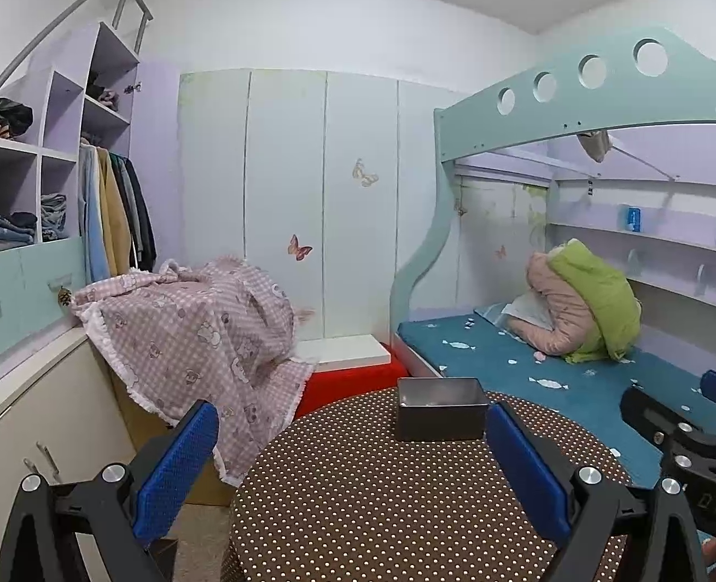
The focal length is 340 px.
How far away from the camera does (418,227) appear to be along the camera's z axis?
1819mm

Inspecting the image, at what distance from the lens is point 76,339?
0.712 metres

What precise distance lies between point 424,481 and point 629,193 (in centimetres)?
194.2

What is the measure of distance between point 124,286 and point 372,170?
1.299 meters

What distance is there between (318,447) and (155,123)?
1624mm

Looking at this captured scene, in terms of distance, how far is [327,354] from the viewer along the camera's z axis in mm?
1597

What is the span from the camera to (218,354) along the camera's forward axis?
2.956 ft

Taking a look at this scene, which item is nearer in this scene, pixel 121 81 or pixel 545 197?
pixel 121 81

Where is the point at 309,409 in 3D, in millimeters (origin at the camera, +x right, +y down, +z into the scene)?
(-222, 545, 1472)

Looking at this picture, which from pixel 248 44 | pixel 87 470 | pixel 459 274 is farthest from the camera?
pixel 459 274

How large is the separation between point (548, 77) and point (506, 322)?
1.283 m

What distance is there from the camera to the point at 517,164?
1.842m

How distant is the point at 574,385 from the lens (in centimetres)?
111.2

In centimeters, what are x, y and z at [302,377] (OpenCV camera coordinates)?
(-24.5, 38.3, 144.1)

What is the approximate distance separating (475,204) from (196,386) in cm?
173.1

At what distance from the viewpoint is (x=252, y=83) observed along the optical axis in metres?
1.428

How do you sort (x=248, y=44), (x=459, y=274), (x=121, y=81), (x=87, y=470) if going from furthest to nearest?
(x=459, y=274) > (x=248, y=44) > (x=121, y=81) > (x=87, y=470)

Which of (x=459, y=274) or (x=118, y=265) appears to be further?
(x=459, y=274)

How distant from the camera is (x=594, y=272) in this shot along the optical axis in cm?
134.0

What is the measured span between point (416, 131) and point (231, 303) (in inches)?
53.59

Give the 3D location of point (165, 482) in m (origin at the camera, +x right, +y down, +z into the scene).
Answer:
(-0.052, 0.050, 0.068)

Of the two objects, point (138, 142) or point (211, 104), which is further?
point (211, 104)

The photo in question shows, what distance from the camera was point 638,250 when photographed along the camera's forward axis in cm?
132.0
